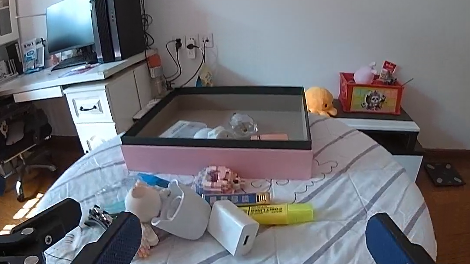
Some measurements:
farther target (the yellow highlighter located at (294, 213), the pink box located at (277, 109)): pink box
closest between the white charger located at (231, 225) and the red box located at (379, 97): white charger
the white charger located at (231, 225) measured width (inches): 2.2
